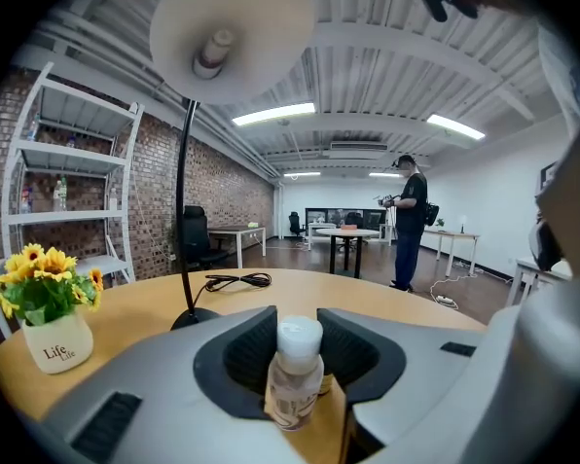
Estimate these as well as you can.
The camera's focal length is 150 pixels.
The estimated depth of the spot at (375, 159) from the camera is 371 centimetres.
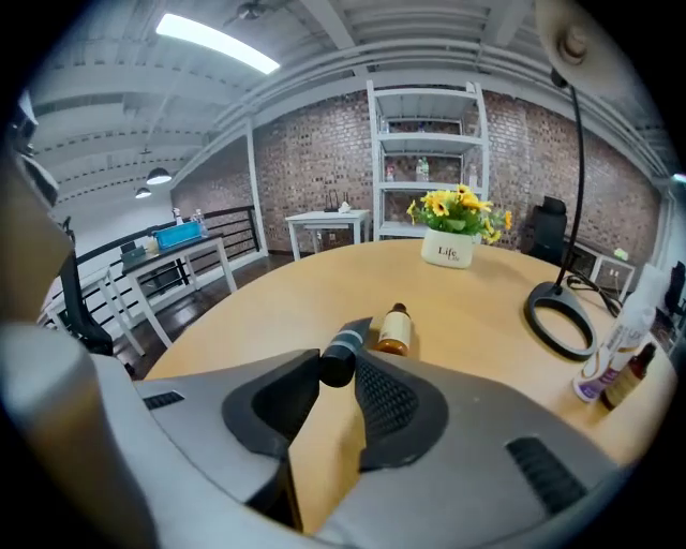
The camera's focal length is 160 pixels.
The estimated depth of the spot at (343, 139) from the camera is 182 centimetres.
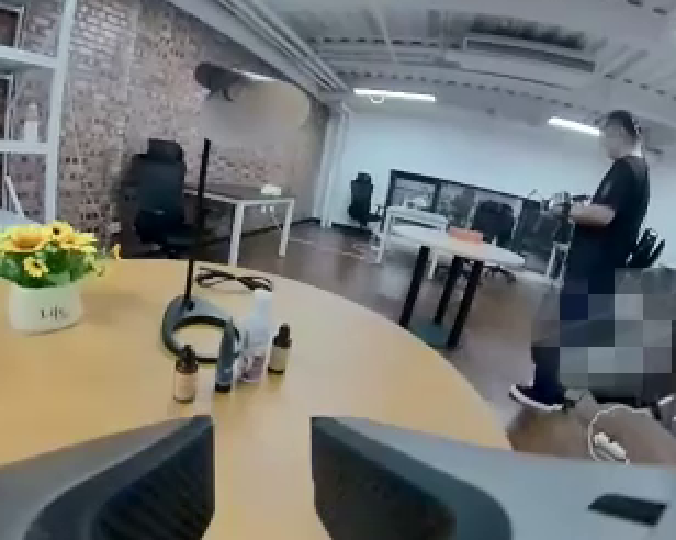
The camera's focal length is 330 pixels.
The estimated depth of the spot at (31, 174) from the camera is 149 centimetres.
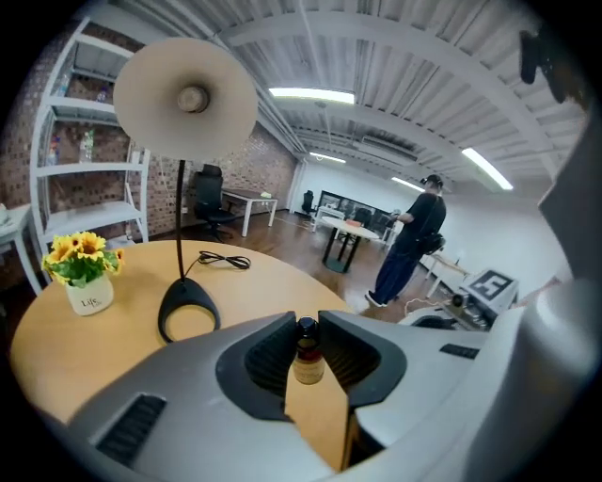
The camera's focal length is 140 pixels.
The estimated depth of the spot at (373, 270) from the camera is 280 centimetres.
